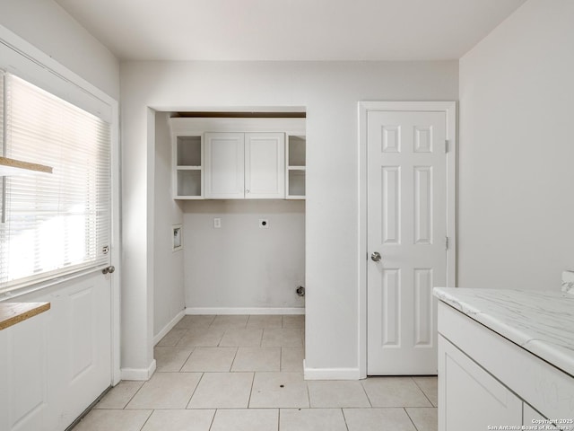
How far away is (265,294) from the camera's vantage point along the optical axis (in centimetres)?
365

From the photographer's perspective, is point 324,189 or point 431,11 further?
point 324,189

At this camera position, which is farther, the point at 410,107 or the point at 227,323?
the point at 227,323

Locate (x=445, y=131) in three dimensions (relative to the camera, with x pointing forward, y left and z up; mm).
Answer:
(2266, -1240, 657)

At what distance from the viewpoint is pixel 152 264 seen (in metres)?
2.34

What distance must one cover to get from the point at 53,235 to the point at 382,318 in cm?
228

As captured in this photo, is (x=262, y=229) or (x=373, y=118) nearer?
(x=373, y=118)

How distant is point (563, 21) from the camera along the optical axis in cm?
139

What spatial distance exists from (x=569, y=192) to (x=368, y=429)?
5.51 feet

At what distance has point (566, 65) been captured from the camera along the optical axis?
138 cm

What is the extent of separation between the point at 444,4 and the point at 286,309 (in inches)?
127

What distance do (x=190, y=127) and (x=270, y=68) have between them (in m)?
1.42

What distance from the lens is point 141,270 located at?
7.36 ft

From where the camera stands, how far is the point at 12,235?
136 cm

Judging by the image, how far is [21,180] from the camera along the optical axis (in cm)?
140

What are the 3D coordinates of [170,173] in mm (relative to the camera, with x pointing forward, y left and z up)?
(3279, 1317, 473)

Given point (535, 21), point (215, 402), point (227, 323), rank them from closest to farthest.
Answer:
point (535, 21)
point (215, 402)
point (227, 323)

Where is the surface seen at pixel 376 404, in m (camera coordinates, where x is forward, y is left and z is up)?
(1.97, -0.61, -1.29)

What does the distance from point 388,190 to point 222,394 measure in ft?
6.39

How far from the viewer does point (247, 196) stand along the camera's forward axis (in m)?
3.29

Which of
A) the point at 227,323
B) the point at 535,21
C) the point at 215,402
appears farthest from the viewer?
the point at 227,323

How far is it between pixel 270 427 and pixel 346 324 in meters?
0.89

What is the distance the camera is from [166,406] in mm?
1940
